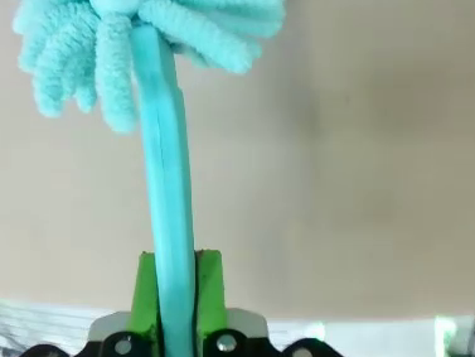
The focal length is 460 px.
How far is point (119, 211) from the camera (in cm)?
32.6
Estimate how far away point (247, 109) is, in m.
0.248
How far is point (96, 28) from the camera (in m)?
0.104
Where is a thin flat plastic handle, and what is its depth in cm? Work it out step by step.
Location: (169, 212)
Edges: (153, 238), (193, 234)
Size in pixels = √((193 − 153)² + (238 − 234)²) = 40 px
True size ≈ 1.0 cm
Depth = focal length × true size ÷ size in pixels = 460 × 1.0 ÷ 40 = 11.5 cm
